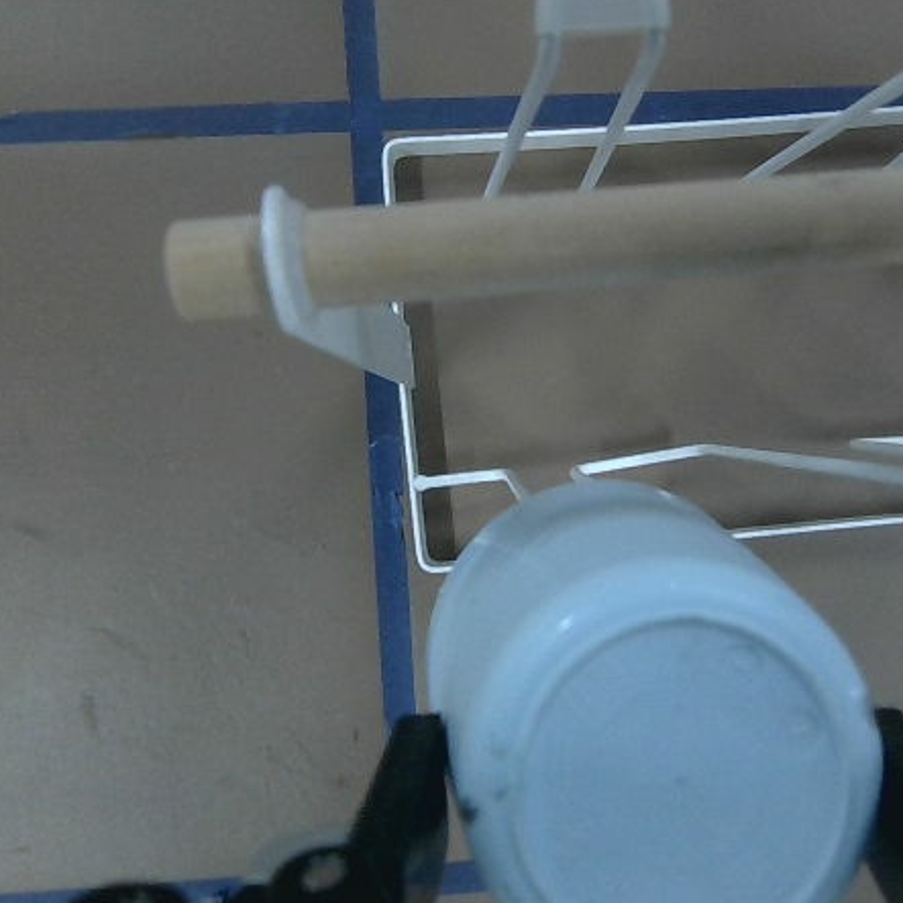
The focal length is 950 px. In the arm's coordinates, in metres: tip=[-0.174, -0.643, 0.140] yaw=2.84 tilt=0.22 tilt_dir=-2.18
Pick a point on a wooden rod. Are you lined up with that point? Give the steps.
Wooden rod: at (447, 249)
Where the gripper would land: (646, 755)
Gap right in the image ≈ -0.030 m
Gap up in the image ≈ 0.076 m
Image right, in the arm's axes = (cos(yaw), sin(yaw)) = (cos(2.84), sin(2.84)) = (-0.955, 0.297)
Image up, in the arm's axes = (-sin(yaw), cos(yaw)) = (-0.297, -0.955)
Move = gap right · image right + gap up · image up = -0.030 · (-0.955, 0.297) + 0.076 · (-0.297, -0.955) = (0.006, -0.081) m
Goal = tip + move = (-0.174, -0.643) + (0.006, -0.081) = (-0.168, -0.724) m
Distance to move = √(0.006² + (-0.081)²) = 0.081 m
Lined up (within 0.02 m)? 0.081 ≥ 0.02, so no
